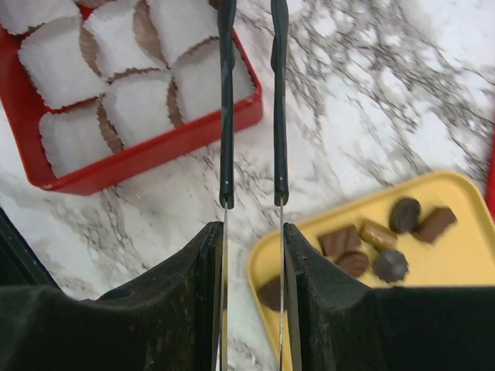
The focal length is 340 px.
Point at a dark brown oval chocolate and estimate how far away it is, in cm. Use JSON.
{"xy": [353, 262], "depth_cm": 29.0}
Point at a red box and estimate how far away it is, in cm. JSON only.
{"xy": [144, 156], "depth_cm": 27.8}
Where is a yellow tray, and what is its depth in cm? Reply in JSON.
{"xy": [465, 260], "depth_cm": 30.2}
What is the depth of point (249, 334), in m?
0.30
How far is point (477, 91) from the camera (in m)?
0.32
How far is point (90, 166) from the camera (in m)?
0.26
